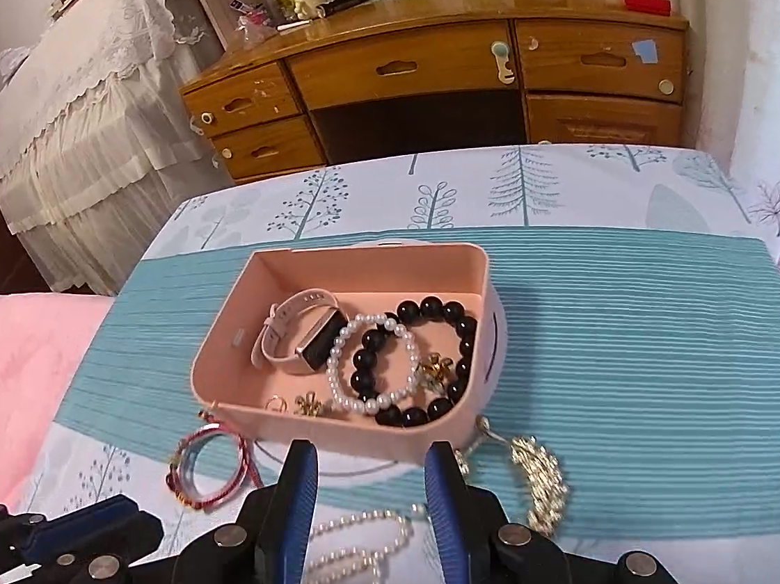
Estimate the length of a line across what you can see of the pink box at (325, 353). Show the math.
Real size ≈ 19.9 cm
Endpoints: (197, 353), (504, 353)
Size in pixels = 504 − 197 = 307 px
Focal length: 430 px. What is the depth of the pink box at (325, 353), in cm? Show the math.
Distance = focal length × real size / size in pixels = 430 × 19.9 / 307 = 27.9 cm
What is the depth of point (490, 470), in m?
0.22
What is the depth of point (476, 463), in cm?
22.1
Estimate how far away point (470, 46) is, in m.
0.65
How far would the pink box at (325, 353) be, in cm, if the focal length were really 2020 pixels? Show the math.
Distance = focal length × real size / size in pixels = 2020 × 19.9 / 307 = 130.9 cm
